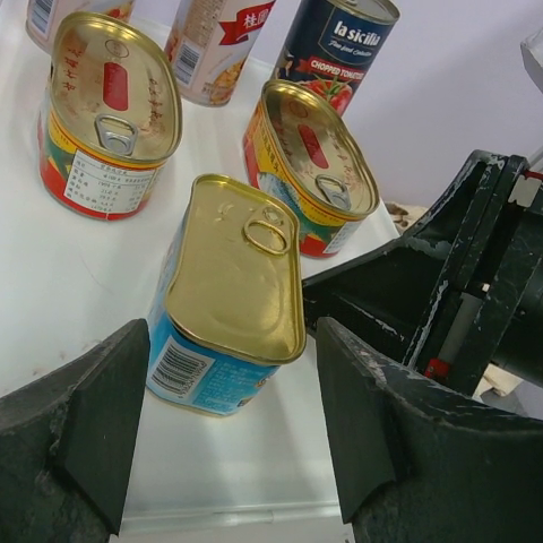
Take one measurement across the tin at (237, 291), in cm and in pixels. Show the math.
Actual size ≈ 10.4 cm
Edges: (201, 411), (267, 195)
Apparent size = √((267 - 201)² + (411 - 195)²) = 226 px
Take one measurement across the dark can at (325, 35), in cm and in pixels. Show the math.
Actual size ≈ 6.8 cm
Edges: (294, 19), (372, 61)
Apparent size = √((372 - 294)² + (61 - 19)²) = 89 px
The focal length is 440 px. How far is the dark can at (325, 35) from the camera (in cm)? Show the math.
Depth = focal length · actual size / apparent size = 440 · 6.8 / 89 = 33.6 cm
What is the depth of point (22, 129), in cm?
24.5
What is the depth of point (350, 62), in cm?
33.7
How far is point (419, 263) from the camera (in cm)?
18.2
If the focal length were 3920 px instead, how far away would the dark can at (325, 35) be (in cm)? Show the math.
Depth = focal length · actual size / apparent size = 3920 · 6.8 / 89 = 299.5 cm
